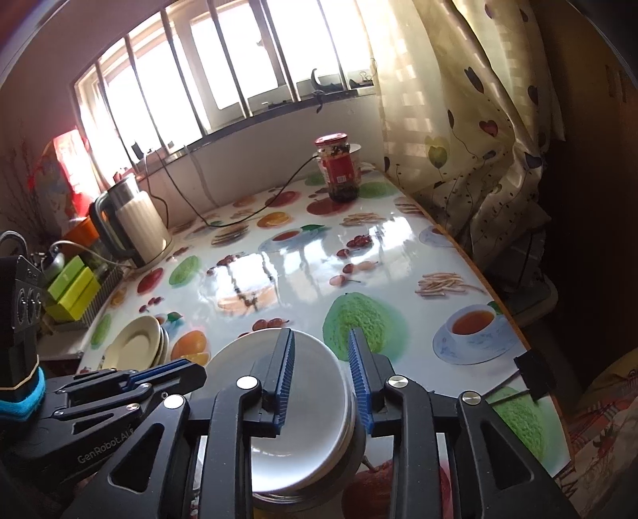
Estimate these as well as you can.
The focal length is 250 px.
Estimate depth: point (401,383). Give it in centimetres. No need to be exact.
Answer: 7 cm.
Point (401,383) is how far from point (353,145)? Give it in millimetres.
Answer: 575 mm.
